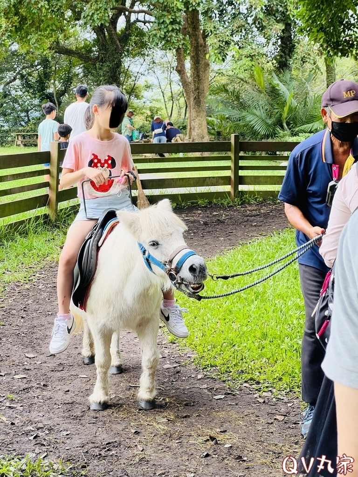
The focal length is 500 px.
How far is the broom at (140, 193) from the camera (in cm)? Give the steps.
Endpoints: (134, 167), (148, 206)
Actual size ≈ 37.7 cm
Size in the image = sqrt((148 - 134)^2 + (206 - 167)^2) = 41 px
Depth = focal length * actual size / size in the image = 500 * 37.7 / 41 = 459.8 cm
